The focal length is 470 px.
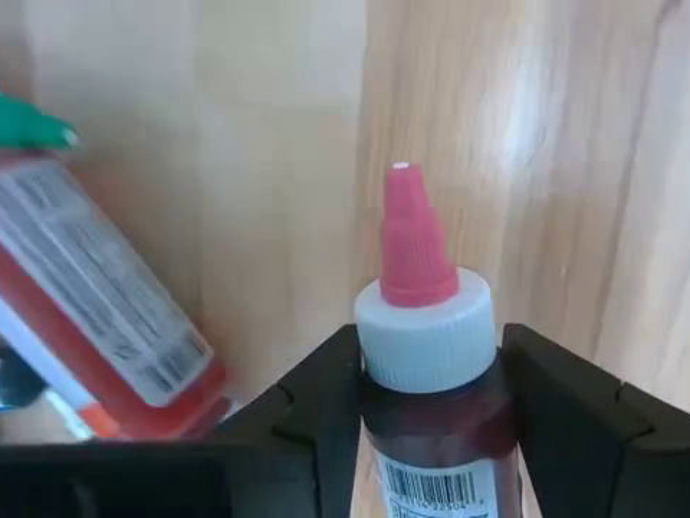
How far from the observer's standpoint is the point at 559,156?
0.409ft

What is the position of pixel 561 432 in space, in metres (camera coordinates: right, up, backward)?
(0.035, -0.028, -0.072)

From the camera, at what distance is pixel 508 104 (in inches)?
4.83

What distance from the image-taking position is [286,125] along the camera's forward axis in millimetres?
129

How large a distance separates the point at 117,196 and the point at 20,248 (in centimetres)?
3.3

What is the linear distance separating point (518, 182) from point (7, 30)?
0.461 ft

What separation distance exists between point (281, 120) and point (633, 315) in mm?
118

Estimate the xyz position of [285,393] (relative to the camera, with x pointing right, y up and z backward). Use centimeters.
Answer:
(-0.9, -2.1, -7.3)

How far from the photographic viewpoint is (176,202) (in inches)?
5.40

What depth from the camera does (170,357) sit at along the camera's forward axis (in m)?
0.120

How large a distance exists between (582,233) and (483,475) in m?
0.078

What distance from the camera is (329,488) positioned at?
0.070 meters

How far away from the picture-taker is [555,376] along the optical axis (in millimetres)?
74

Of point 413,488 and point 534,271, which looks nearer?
point 413,488

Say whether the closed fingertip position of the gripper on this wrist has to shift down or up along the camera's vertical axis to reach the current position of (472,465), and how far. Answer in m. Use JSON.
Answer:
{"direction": "down", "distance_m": 0.018}

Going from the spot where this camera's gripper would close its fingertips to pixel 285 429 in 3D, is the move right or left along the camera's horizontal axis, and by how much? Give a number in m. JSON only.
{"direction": "left", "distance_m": 0.028}

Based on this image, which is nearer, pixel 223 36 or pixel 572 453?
pixel 572 453

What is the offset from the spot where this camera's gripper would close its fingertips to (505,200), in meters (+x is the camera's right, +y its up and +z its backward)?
(0.025, 0.036, -0.021)

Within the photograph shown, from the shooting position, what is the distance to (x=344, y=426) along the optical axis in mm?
79

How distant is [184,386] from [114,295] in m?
0.028

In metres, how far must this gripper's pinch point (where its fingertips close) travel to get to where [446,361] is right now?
0.026

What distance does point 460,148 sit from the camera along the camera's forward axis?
0.127 metres

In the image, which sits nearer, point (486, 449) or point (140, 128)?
point (486, 449)

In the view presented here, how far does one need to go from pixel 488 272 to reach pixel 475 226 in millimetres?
14

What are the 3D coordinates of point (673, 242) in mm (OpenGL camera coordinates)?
(96, 5, -127)
